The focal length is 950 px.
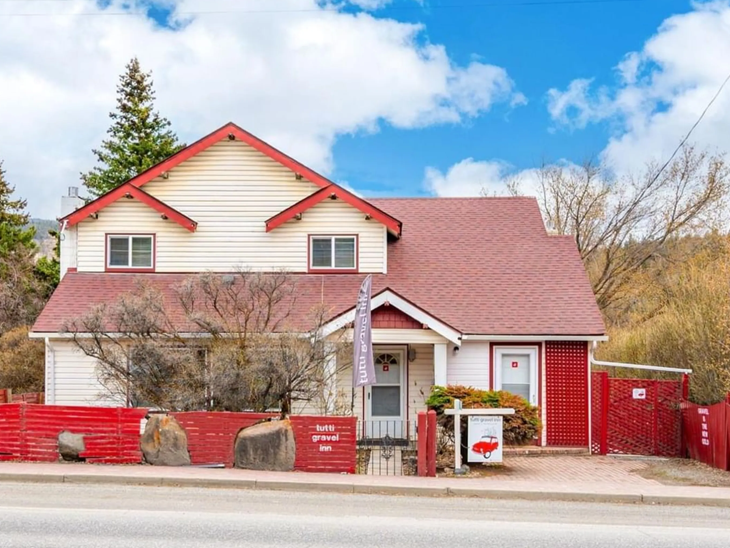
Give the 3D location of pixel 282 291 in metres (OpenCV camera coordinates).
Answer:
(-2.01, 0.42, 22.98)

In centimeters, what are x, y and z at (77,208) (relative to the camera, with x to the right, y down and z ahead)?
(-835, -190, 2720)

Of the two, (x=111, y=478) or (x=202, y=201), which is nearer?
(x=111, y=478)

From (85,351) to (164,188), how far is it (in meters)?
6.40

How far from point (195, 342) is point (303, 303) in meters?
4.16

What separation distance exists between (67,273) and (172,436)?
32.6ft

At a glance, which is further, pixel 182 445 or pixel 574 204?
pixel 574 204

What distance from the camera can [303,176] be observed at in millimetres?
24753

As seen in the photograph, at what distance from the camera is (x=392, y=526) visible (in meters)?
11.6

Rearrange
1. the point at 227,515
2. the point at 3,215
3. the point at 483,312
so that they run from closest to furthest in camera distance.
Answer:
the point at 227,515, the point at 483,312, the point at 3,215

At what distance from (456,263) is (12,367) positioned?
40.3ft

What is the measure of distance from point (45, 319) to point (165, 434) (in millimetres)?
7147

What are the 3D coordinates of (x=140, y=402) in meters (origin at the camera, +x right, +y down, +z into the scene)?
(-5.22, 2.98, 21.76)

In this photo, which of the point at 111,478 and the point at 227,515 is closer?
the point at 227,515

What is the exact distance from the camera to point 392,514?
1277 centimetres

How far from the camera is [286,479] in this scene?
15633 mm

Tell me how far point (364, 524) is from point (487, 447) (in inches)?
231

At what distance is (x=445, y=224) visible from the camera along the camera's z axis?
93.0 ft

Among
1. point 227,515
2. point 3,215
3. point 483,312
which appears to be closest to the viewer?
point 227,515

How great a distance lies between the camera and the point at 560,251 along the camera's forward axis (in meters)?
26.3

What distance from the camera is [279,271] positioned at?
73.9ft

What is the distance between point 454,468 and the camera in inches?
683

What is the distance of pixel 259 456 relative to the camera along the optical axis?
656 inches
